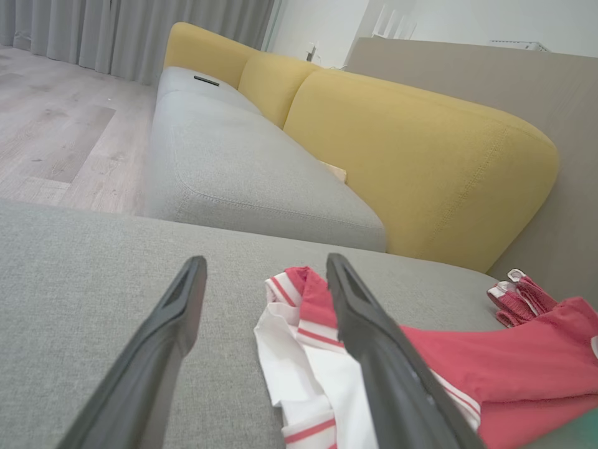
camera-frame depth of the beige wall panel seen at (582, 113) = 32 in
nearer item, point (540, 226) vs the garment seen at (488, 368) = The garment seen at (488, 368)
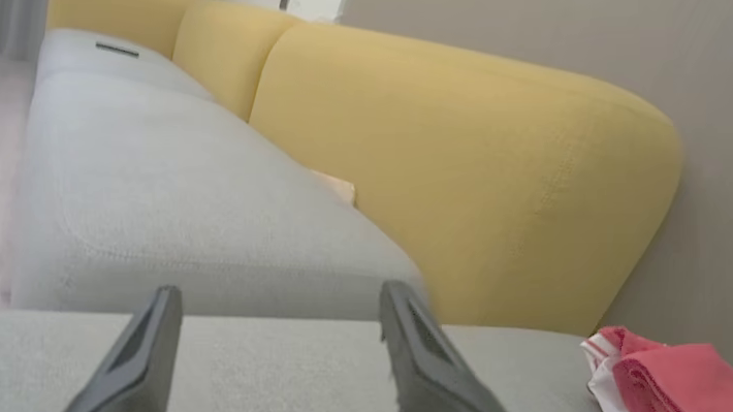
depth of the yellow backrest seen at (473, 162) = 34 in
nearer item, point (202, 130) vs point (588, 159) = Point (588, 159)
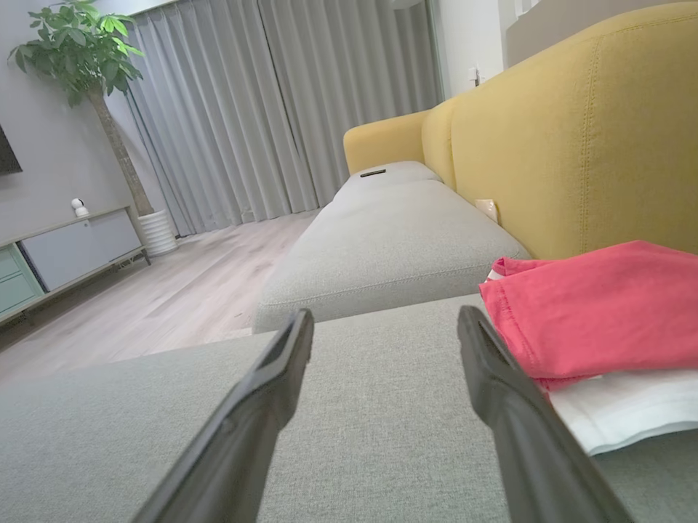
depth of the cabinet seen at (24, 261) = 83 in
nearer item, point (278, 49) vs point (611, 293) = Point (611, 293)
